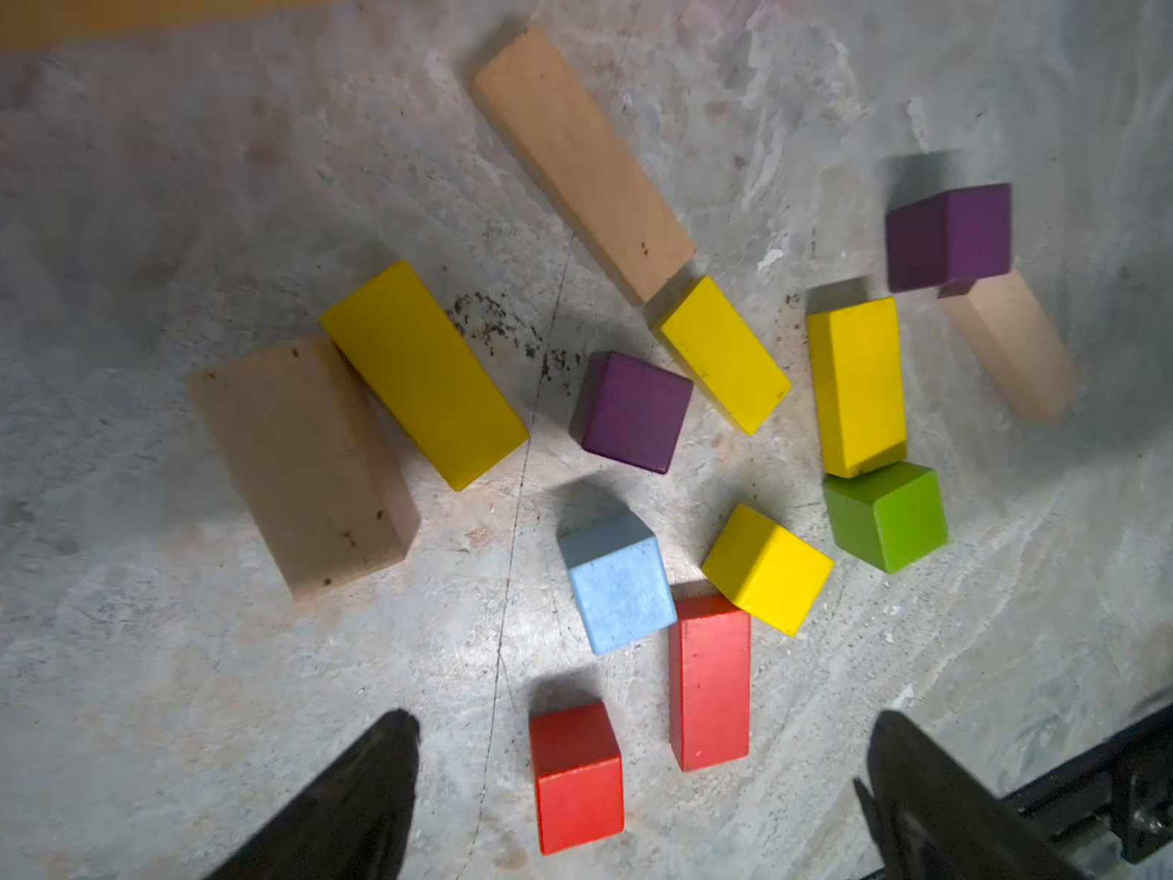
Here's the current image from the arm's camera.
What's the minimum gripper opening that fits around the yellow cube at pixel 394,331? 0.028 m
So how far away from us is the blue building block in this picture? 0.155 m
